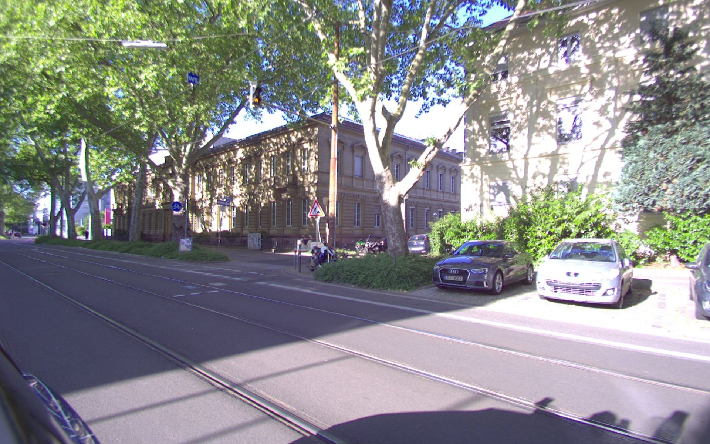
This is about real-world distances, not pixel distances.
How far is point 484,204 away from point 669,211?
862 centimetres

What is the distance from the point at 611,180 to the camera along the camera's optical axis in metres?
17.0

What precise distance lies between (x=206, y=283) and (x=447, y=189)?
3638 centimetres

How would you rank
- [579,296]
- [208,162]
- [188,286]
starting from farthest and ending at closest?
[208,162] > [188,286] > [579,296]

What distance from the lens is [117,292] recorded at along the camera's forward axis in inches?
367

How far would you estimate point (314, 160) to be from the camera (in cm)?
3005

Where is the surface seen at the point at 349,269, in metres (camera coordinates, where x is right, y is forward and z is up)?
(0.00, 11.79, -1.50)

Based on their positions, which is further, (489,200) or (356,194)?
(356,194)

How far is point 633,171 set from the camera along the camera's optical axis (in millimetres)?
13552

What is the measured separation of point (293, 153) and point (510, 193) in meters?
18.4

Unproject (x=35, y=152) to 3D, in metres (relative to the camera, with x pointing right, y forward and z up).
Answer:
(-40.23, 47.31, 8.53)

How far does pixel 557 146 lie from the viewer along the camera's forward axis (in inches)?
743

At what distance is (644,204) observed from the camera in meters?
13.5

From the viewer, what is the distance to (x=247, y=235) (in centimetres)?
3181

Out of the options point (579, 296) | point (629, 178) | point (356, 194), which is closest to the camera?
point (579, 296)

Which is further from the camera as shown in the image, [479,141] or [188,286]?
[479,141]

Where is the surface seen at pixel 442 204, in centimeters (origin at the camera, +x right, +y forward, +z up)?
(1072, 4257, 178)

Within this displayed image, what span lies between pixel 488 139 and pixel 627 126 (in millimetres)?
7522

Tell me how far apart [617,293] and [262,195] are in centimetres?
3069

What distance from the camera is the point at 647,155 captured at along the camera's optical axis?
1329 cm

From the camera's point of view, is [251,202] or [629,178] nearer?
[629,178]

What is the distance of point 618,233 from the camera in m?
17.0

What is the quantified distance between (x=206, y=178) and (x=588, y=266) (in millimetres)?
41939
